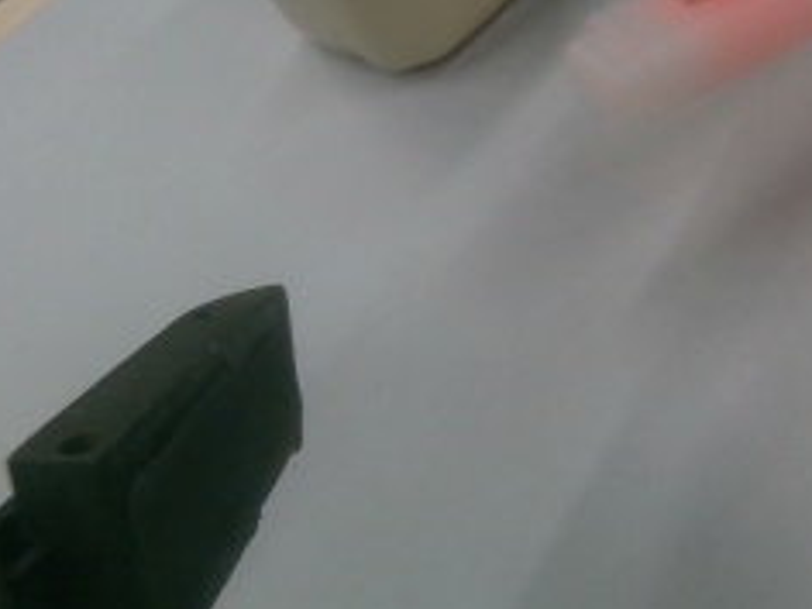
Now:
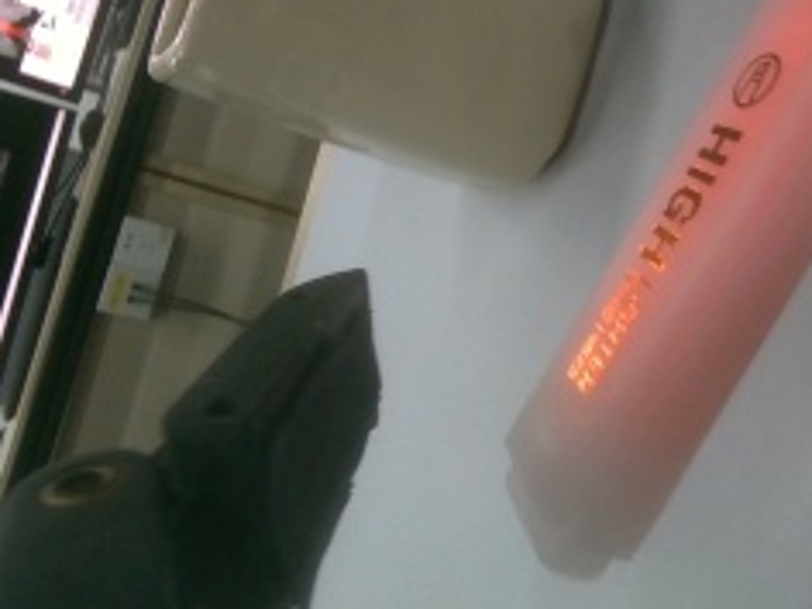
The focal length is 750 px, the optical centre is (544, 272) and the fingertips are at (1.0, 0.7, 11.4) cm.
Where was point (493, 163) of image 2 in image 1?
[387, 31]
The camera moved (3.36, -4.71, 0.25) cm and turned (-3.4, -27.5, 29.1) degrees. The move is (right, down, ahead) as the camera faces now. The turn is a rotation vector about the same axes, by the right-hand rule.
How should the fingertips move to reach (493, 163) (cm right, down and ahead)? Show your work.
In image 1: (387, 31)
Lens distortion: small
Corrected for the turn = (387, 31) rotated by (3.4, 27.5, -29.1) degrees = (628, 5)
Disparity in y = 5 - 163 = -158 px
Pixels from centre = 5 - 272 = -267 px
Depth = (focal length * move down - pixels from centre * move ahead) / disparity = (750 * (-4.71) - (-267) * 0.25) / (-158) = (-3532.5 - (-66.75)) / (-158) = -3465.75 / (-158) = 21.9 cm
Right of the camera = (x - centre x) * depth / focal length = (493 - 544) * 21.9 / 750 = -1.5 cm
Down from the camera = (y - centre y) * depth / focal length = (163 - 272) * 21.9 / 750 = -3.2 cm
From the fingertips = (right, down, depth) - fingertips = (-1.5, -3.2, 21.9) - (1.0, 0.7, 11.4) = (-2.5, -3.9, 10.5) cm
Between the fingers? no
